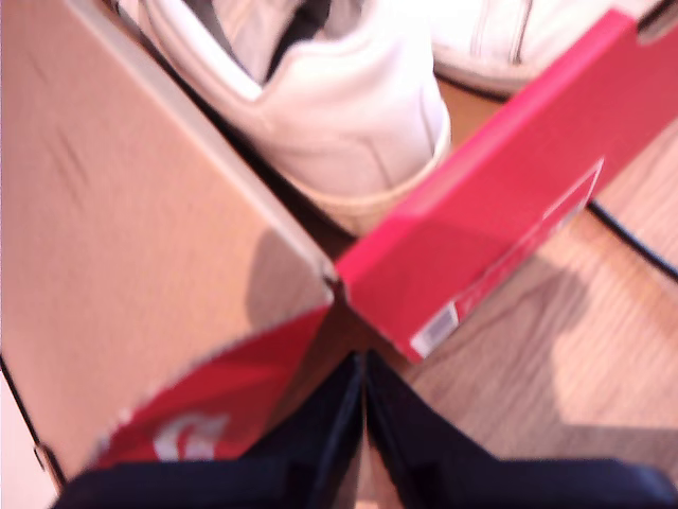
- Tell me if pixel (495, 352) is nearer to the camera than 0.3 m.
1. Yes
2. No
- 1
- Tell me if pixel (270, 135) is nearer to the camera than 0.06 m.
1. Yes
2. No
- 2
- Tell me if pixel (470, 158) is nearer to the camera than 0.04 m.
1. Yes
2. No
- 2
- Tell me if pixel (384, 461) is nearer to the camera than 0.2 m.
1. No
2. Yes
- 2
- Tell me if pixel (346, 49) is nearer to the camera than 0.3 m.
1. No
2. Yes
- 2
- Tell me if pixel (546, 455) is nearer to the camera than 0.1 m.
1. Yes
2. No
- 2
